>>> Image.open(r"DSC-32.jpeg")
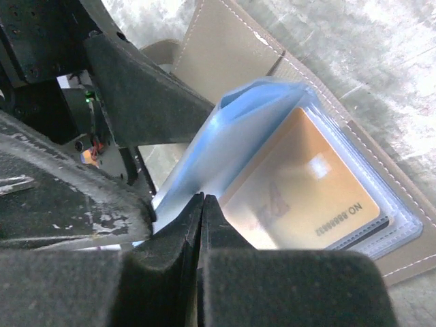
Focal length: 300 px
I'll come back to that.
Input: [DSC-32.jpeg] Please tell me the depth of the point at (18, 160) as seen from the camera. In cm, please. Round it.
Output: 8 centimetres
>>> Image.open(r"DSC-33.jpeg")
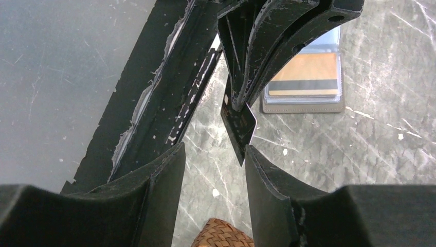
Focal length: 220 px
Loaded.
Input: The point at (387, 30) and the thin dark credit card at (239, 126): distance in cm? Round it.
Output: 25 centimetres
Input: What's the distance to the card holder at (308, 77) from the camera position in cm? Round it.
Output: 28 centimetres
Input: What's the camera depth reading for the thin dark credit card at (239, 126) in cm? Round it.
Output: 20 centimetres
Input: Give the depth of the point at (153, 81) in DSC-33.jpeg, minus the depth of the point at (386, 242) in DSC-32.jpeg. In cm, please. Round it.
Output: 20 centimetres
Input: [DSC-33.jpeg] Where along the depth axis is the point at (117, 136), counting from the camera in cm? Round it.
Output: 32 centimetres
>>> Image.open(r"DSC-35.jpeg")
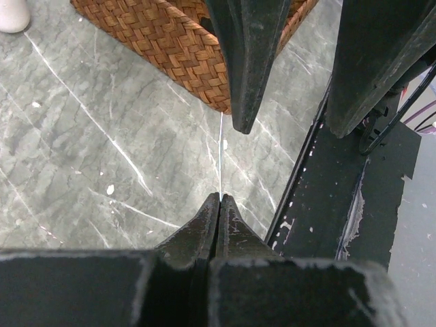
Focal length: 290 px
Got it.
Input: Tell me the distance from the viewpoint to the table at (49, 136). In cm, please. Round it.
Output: 24 centimetres
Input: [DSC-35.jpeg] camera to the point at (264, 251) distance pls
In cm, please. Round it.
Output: 8 centimetres
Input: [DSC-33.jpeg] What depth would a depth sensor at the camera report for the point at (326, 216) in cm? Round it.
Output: 4 centimetres
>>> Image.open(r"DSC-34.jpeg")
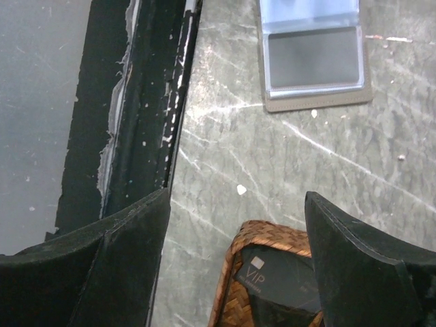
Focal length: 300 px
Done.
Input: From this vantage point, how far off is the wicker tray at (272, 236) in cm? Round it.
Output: 24 centimetres
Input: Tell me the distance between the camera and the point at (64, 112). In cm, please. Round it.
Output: 34 centimetres
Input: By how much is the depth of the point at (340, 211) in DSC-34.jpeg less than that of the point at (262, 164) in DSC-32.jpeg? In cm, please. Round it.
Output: 4 centimetres
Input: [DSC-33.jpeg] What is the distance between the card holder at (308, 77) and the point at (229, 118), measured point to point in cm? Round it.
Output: 13 centimetres
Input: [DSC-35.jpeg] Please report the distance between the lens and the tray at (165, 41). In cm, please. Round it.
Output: 25 centimetres
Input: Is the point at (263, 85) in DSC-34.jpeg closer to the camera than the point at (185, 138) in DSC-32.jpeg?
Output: No
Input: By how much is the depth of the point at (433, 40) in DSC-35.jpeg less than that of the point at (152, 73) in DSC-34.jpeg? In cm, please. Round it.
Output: 24 centimetres
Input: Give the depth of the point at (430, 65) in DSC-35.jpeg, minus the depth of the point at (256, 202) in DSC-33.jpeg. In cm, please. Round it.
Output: 18 centimetres
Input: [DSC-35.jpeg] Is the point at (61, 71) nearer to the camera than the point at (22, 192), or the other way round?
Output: The point at (22, 192)
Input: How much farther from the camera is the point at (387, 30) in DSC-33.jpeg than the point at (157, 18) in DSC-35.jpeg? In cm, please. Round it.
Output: 6 centimetres
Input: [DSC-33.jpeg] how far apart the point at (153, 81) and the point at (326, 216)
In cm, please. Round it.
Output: 31 centimetres
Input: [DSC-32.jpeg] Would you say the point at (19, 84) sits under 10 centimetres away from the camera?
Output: No
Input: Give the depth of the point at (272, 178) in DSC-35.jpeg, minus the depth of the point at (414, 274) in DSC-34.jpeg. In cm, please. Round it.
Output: 23 centimetres
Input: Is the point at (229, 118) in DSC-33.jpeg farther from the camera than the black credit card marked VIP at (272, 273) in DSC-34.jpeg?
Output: No
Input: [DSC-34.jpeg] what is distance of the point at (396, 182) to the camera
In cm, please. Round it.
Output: 27 centimetres
